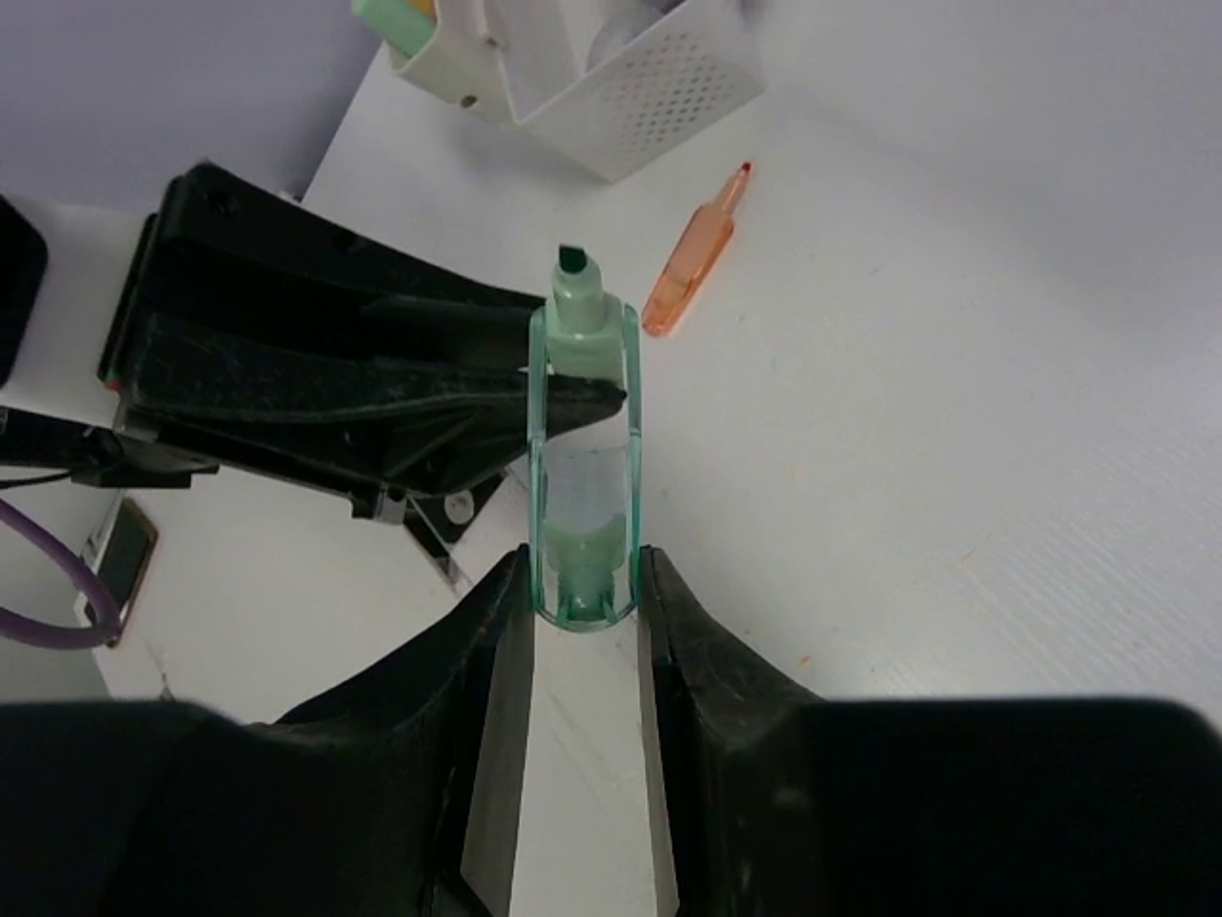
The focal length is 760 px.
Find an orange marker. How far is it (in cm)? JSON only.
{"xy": [711, 228], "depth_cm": 45.6}
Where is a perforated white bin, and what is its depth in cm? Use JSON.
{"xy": [613, 115], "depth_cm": 43.7}
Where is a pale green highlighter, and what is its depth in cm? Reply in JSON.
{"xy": [583, 335], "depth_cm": 15.6}
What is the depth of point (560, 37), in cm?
51.7
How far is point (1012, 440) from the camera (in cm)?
37.5
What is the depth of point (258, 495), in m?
0.726
